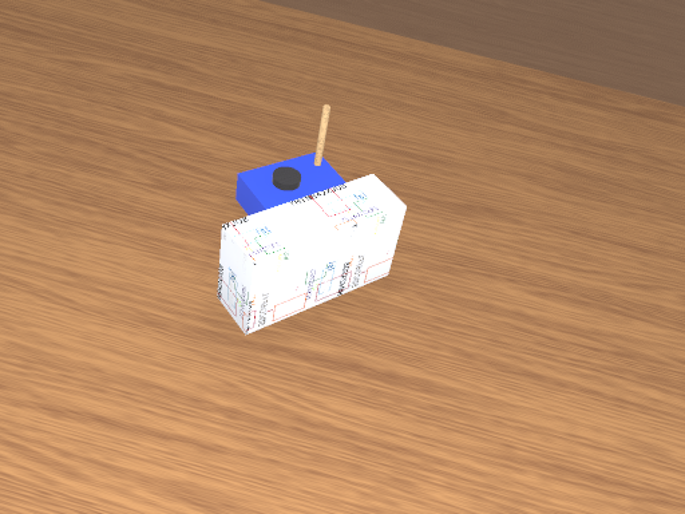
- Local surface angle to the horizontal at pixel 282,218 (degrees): 0
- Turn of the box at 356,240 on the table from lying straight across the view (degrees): 35
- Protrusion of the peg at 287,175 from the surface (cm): 0.6
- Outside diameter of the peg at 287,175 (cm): 2.4
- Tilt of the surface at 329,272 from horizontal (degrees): 90
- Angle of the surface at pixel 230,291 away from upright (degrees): 0
